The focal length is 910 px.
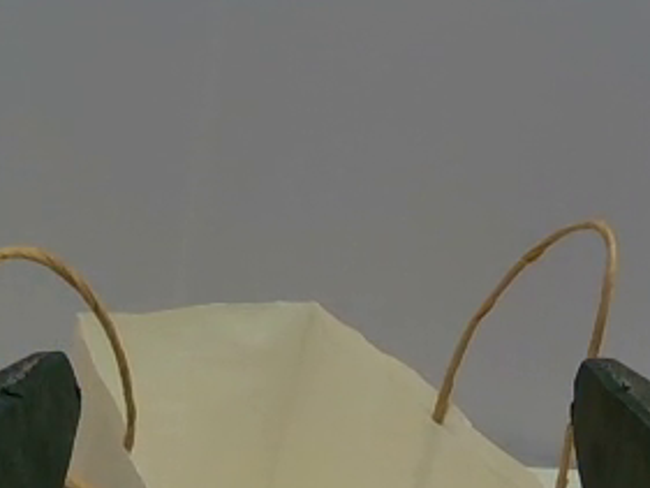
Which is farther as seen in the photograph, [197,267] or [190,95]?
[197,267]

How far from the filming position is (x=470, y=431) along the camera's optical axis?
0.37 metres

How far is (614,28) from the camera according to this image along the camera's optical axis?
73.0cm

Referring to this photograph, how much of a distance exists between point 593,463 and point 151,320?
301mm

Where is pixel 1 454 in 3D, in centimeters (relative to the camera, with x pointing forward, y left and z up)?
(12.0, 4.3, -2.8)

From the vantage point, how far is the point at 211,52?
0.69 metres

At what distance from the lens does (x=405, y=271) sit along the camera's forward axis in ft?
2.60

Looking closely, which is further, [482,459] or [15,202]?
[15,202]

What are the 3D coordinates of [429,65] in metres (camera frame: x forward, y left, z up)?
(0.718, -0.082, 0.140)

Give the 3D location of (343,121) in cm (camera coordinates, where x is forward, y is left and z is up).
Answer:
(72.6, -1.5, 9.7)

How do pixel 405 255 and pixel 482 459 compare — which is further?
pixel 405 255

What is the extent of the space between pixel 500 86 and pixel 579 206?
13.8cm

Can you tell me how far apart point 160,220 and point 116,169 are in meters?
0.05

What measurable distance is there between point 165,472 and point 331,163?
36.3cm

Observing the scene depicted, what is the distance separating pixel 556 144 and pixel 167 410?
0.46 m

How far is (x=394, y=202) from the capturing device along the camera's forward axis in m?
0.76

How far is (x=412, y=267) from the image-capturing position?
79.3 centimetres

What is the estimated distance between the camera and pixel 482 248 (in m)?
0.80

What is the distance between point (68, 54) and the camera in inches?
26.40

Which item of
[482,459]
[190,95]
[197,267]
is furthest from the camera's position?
[197,267]

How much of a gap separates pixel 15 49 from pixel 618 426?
2.044ft

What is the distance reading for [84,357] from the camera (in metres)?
0.35

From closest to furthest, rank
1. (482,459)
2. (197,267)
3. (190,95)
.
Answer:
(482,459)
(190,95)
(197,267)
